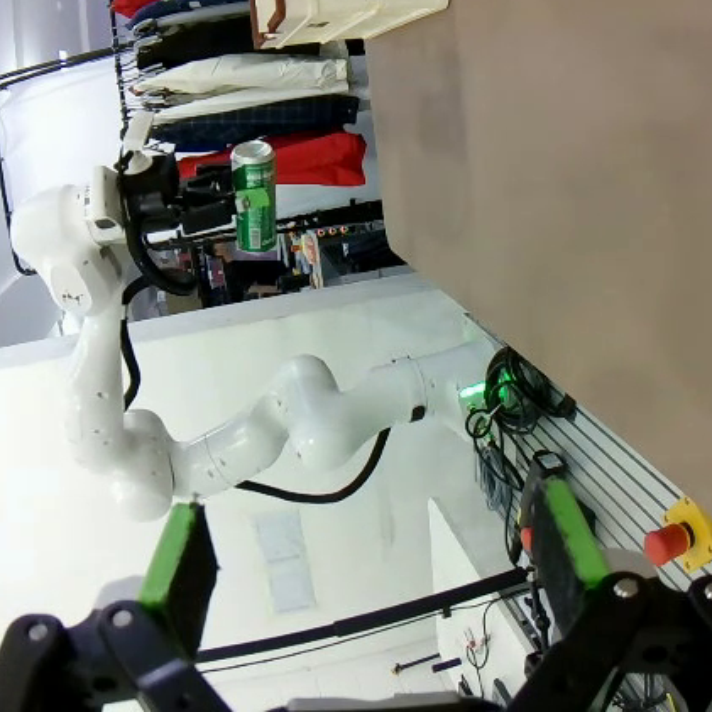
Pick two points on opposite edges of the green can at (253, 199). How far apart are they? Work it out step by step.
Actual span ~ 13.3 cm
Opposite edges: (252, 141), (254, 251)
Apparent span = sqrt((254 - 252)**2 + (251 - 141)**2) = 110 px
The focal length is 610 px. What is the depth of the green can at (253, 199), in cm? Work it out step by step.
Depth = focal length * actual span / apparent span = 610 * 13.3 / 110 = 73.8 cm
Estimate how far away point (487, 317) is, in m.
0.76
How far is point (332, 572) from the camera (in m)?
2.54
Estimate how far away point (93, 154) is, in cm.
250.0
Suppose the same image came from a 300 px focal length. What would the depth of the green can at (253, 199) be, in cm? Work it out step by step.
Depth = focal length * actual span / apparent span = 300 * 13.3 / 110 = 36.3 cm
